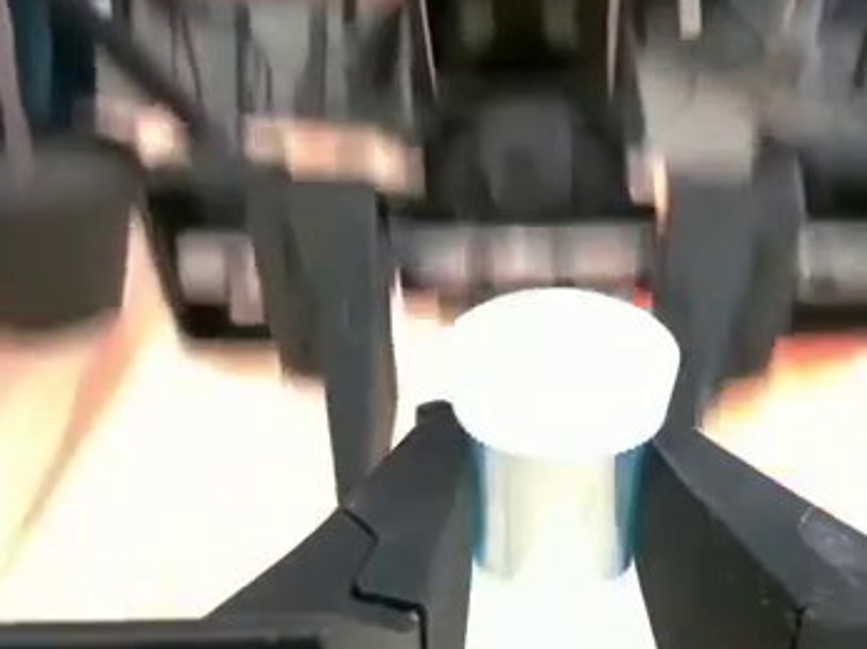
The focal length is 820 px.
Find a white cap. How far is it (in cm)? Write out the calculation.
Pixel: (563, 353)
Opposite edges: (450, 374), (675, 374)
Apparent size = 675 - 450 = 225 px
Actual size: about 2.4 cm
Depth = focal length * actual size / apparent size = 820 * 2.4 / 225 = 8.7 cm
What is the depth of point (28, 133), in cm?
42.2
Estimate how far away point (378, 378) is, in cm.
14.9
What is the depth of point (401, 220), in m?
0.19
